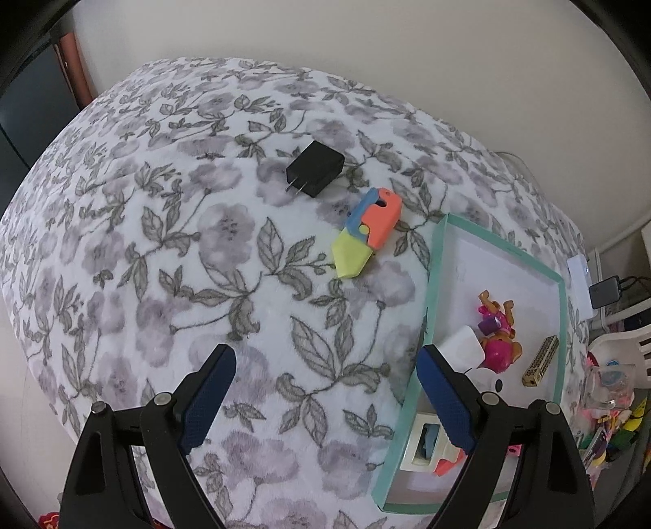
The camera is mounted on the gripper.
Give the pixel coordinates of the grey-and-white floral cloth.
(171, 252)

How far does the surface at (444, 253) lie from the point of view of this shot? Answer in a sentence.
The surface at (444, 253) has a depth from the camera of 246mm.

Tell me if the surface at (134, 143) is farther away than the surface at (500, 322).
Yes.

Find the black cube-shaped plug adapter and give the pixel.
(315, 174)

